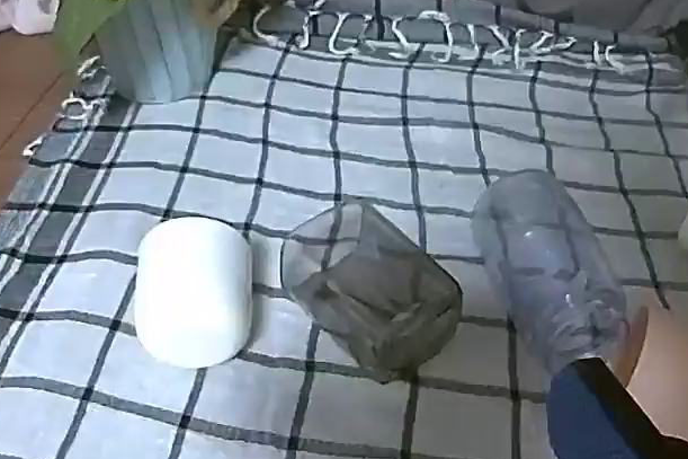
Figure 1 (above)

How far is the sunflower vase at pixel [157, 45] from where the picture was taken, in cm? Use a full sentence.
The camera is separated from the sunflower vase at pixel [157, 45] by 57.8cm.
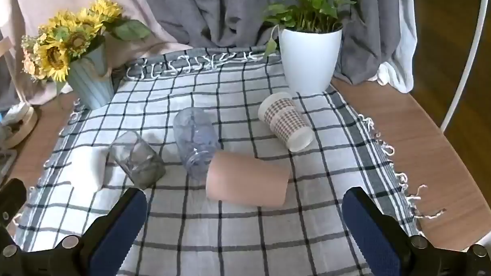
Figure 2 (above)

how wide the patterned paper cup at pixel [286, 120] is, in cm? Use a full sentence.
The width across the patterned paper cup at pixel [286, 120] works out to 5.6cm.
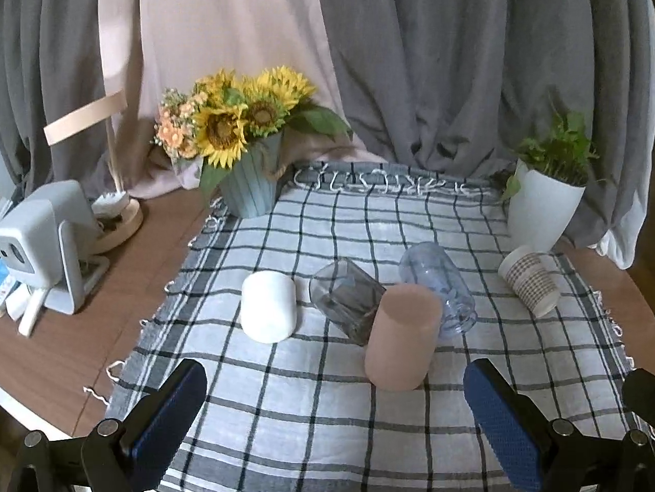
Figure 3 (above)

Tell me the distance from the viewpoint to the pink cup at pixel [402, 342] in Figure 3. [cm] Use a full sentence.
Seen from the camera, the pink cup at pixel [402, 342] in Figure 3 lies at a depth of 27.0cm.
